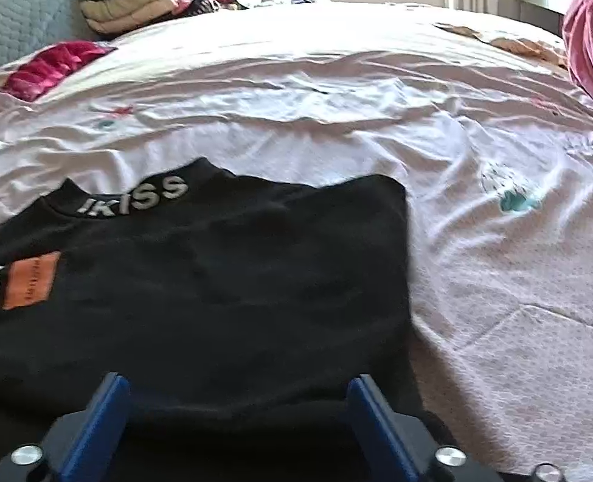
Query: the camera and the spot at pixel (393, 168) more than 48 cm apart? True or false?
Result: False
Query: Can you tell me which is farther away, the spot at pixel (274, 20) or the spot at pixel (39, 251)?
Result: The spot at pixel (274, 20) is further away.
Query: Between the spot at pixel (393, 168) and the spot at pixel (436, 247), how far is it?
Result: Best guess: 8.7 cm.
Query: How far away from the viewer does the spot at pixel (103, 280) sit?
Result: Maybe 21.1 cm.
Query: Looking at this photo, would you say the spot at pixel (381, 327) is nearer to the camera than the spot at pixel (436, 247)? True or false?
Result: True
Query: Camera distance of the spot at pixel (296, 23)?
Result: The spot at pixel (296, 23) sits about 93.6 cm away.
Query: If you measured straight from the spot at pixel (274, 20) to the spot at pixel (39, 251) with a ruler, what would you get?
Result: Somewhere around 106.3 cm.
